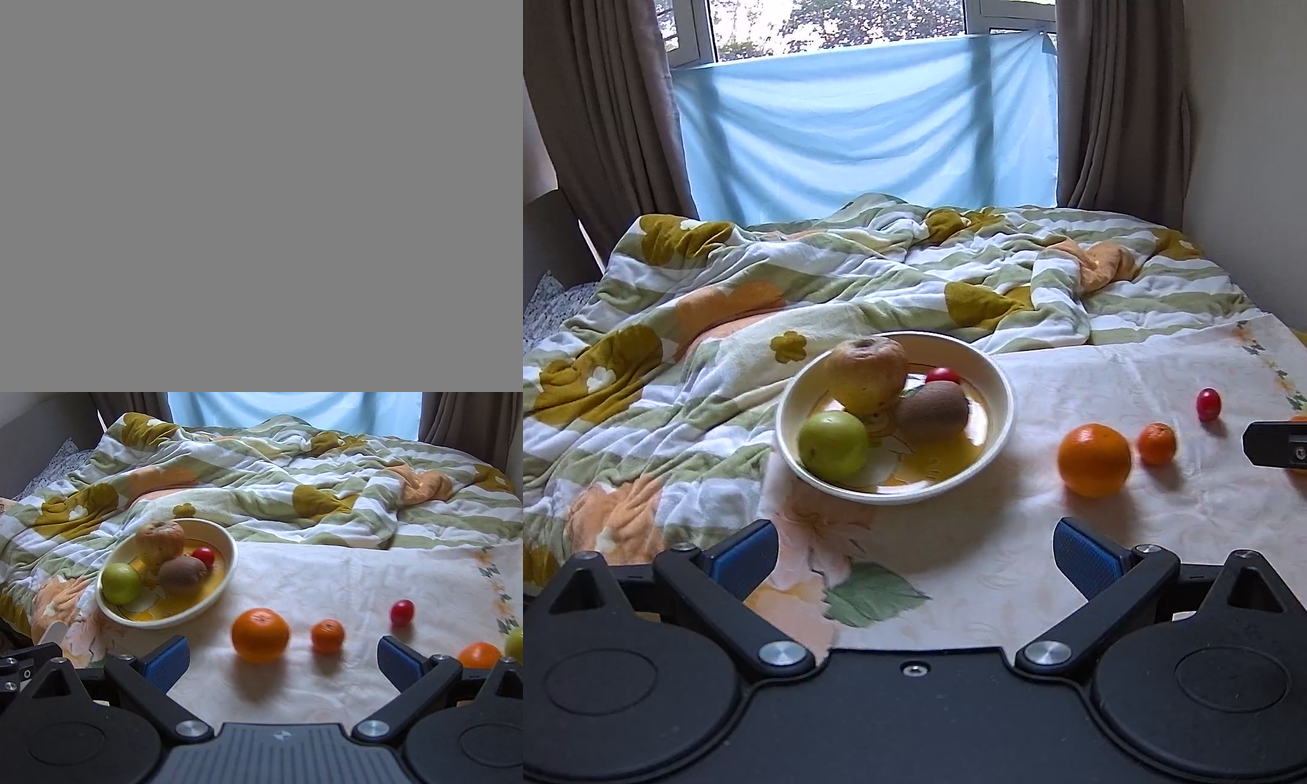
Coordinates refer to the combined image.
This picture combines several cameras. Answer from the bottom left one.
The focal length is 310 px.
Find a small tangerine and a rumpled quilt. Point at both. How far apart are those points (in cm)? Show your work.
Small tangerine: pixel (327, 635), depth ≈ 29.6 cm
Rumpled quilt: pixel (277, 477), depth ≈ 85.3 cm
Offset across the image ≈ 32.3 cm
Depth offset = 85.3 - 29.6 = 55.7 cm
Total distance = sqrt(offset across the image^2 + depth offset^2) = sqrt(32.3^2 + 55.7^2) = 64.4 cm
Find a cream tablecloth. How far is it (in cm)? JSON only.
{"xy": [360, 576], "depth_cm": 38.2}
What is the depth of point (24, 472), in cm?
92.5
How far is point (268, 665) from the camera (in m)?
0.30
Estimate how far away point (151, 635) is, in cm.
33.2
